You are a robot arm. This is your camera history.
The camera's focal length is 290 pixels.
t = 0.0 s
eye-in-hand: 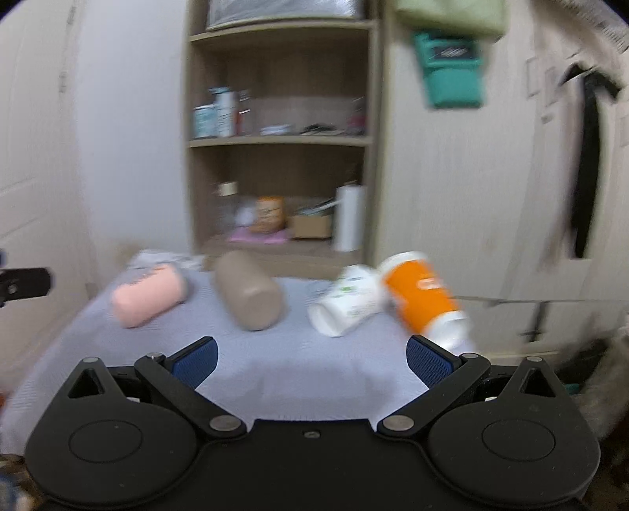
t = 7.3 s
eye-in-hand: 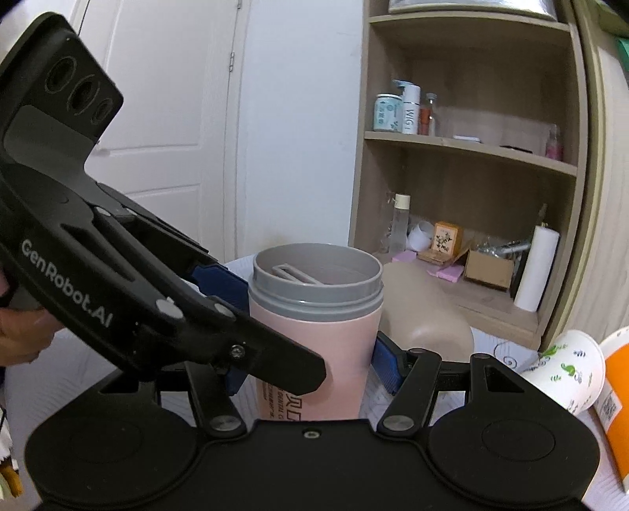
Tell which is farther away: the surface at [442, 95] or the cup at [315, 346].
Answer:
surface at [442, 95]
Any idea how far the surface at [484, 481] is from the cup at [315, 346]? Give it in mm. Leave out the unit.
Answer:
76
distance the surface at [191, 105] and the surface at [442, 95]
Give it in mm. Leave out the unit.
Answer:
1005
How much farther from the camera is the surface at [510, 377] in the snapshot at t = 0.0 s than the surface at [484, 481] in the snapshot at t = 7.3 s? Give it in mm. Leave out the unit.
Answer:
40
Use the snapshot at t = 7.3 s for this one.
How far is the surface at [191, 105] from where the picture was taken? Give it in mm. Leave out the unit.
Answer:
1055
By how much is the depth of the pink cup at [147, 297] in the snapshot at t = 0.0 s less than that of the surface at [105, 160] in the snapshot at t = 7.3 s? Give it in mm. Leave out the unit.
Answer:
510
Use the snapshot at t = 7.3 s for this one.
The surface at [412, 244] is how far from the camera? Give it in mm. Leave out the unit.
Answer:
768
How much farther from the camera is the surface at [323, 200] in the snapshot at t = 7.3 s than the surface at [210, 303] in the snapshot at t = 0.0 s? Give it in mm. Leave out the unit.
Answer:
724
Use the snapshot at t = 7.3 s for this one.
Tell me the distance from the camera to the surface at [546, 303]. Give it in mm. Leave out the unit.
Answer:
444
